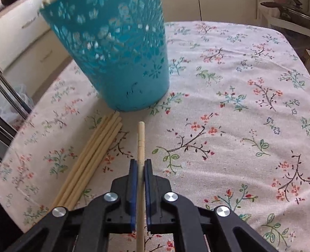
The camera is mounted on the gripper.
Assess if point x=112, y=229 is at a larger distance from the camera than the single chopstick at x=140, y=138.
nope
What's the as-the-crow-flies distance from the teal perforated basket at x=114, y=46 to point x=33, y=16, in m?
My estimate is 1.28 m.
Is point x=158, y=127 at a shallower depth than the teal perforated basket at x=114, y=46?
nope
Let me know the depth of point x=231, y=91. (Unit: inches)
The depth is 8 in.
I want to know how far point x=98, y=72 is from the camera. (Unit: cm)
Maybe 16 cm.
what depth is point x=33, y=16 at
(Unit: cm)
It's 76 cm away.
